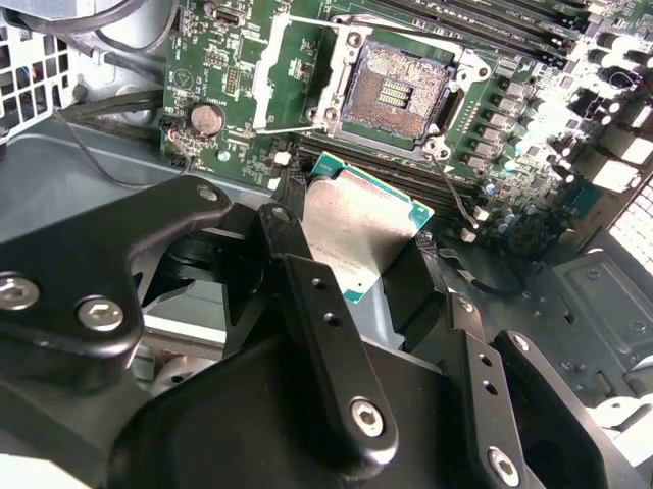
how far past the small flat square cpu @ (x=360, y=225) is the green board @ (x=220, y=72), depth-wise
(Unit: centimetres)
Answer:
My estimate is 10.7 cm.
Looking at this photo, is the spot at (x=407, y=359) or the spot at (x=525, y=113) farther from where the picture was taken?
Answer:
The spot at (x=525, y=113) is further away.
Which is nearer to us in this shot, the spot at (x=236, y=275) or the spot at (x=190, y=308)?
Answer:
The spot at (x=236, y=275), I think.
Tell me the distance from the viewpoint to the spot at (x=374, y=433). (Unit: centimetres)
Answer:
The camera is 6.2 cm from the spot at (x=374, y=433).
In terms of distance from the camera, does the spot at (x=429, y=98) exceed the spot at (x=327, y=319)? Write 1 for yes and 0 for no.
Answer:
1
